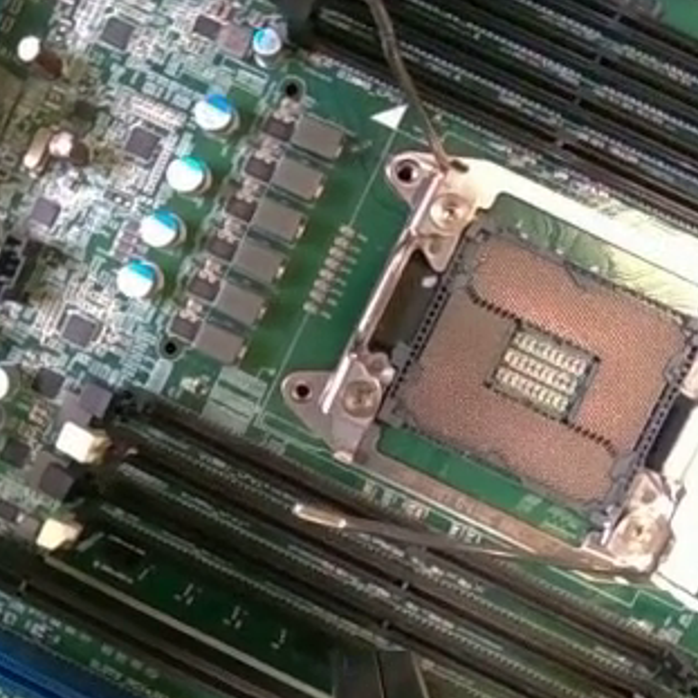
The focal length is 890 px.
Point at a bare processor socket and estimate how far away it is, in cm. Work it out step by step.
Position in the image: (539, 362)
Edge pixels: (472, 526), (624, 223)
Span in pixels = √((624 − 472)² + (526 − 223)²) = 339 px
True span ≈ 7.8 cm
Distance = focal length × true span / span in pixels = 890 × 7.8 / 339 = 20.5 cm
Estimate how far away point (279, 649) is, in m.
0.200
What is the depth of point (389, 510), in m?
0.205
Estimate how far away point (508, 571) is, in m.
0.201
